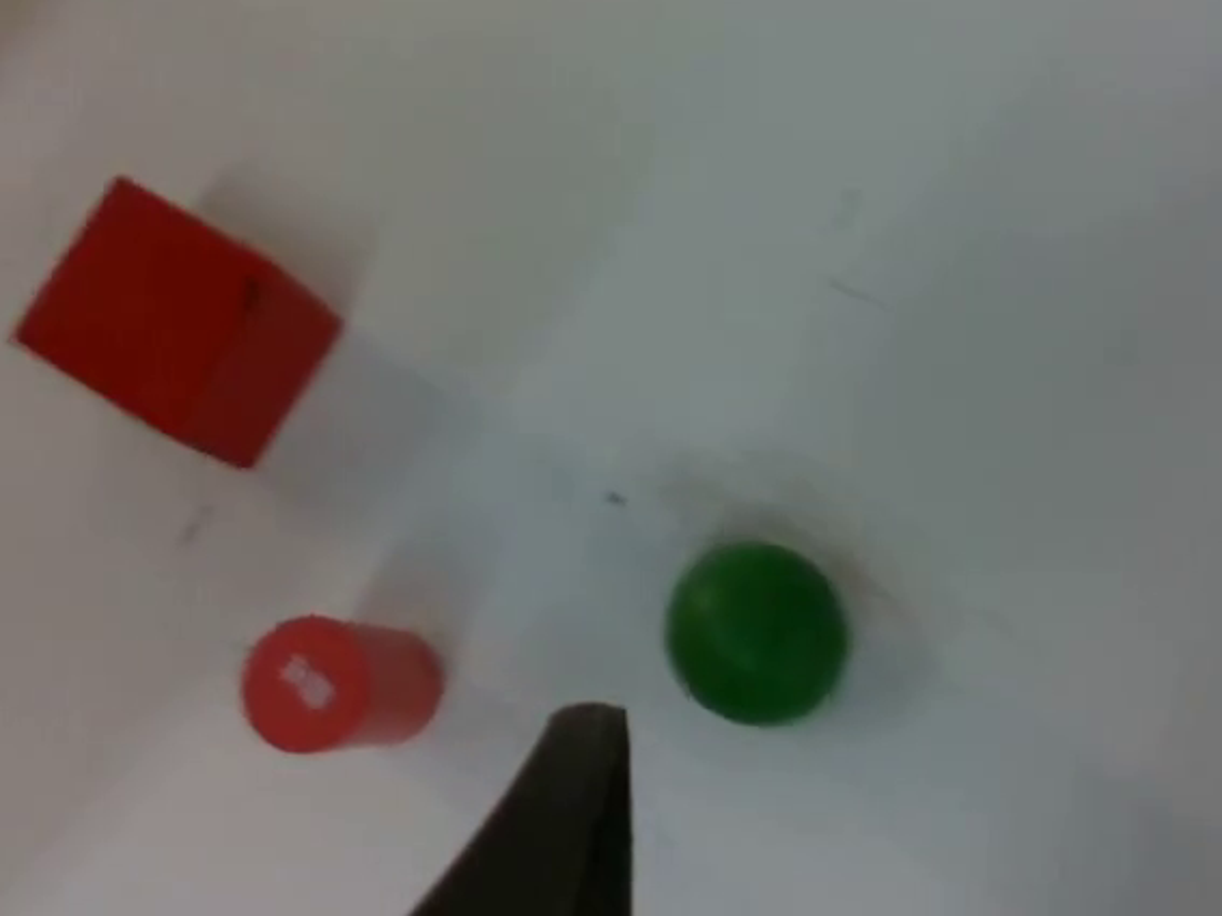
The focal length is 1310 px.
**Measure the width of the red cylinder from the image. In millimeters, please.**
27

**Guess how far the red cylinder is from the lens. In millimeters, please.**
284

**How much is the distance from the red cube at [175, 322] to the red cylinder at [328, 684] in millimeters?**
98

